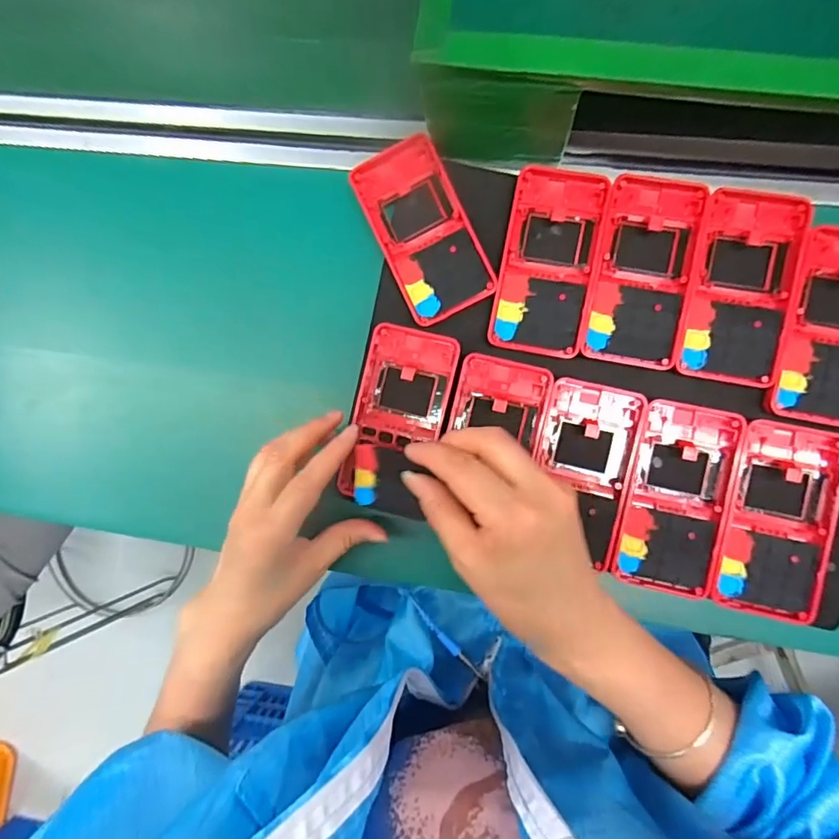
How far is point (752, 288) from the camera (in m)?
0.327
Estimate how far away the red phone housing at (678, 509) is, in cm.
34.1
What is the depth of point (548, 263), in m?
0.344
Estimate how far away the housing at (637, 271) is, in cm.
34.3
